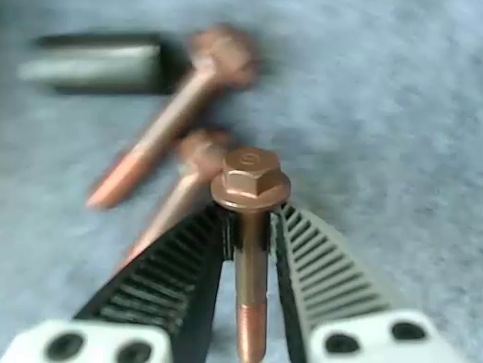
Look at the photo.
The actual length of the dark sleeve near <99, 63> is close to 5.1 centimetres.
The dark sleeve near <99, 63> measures 1.8 centimetres across.
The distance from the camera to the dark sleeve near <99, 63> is 12.1 centimetres.
